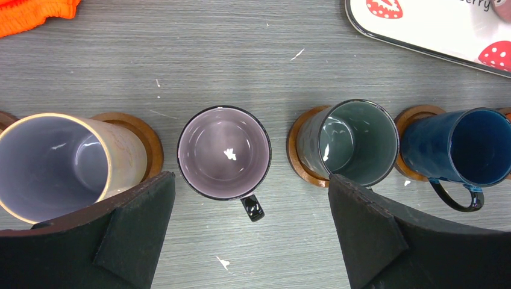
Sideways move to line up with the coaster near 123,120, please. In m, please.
0.154 m to the left, more or less.
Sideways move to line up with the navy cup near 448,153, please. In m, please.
0.215 m to the right, more or less.
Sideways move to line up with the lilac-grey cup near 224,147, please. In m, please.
0.037 m to the left, more or less.
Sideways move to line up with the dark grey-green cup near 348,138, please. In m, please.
0.129 m to the right, more or less.
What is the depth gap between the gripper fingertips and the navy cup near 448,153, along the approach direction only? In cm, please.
About 9.4 cm along the axis.
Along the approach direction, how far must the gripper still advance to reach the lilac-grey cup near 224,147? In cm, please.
Looks like 13.1 cm.
